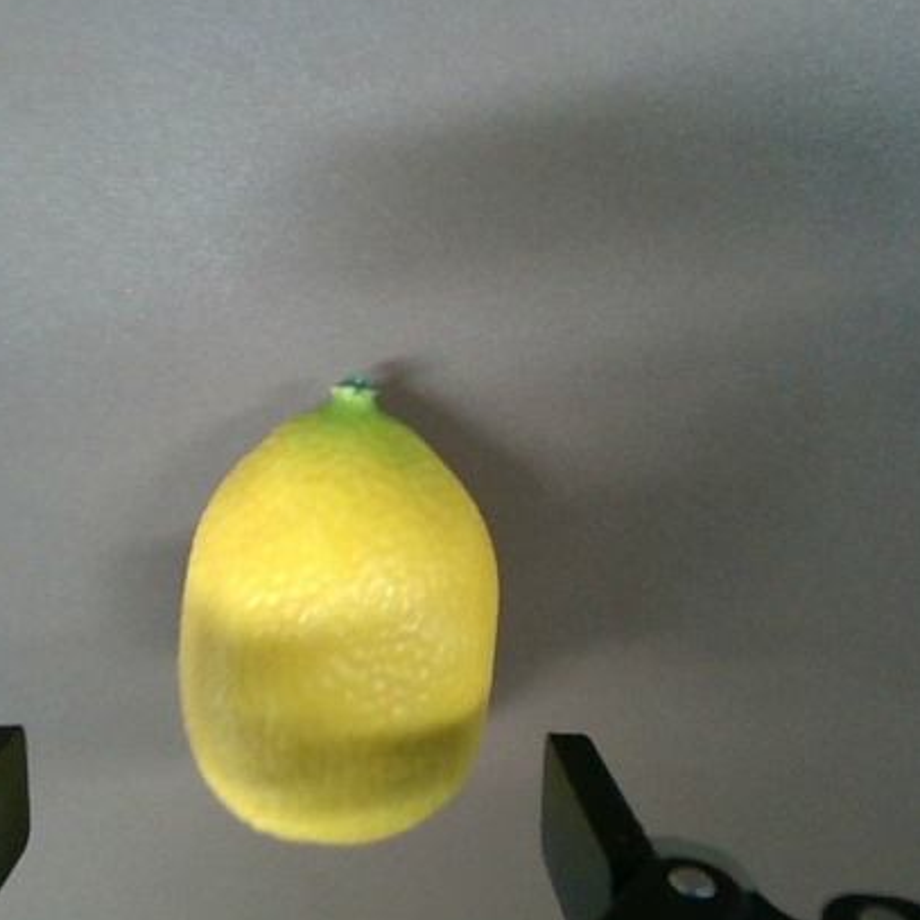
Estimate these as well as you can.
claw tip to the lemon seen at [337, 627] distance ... 3.6 cm.
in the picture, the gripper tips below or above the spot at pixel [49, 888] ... Above.
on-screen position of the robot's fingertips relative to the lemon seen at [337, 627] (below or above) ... Below.
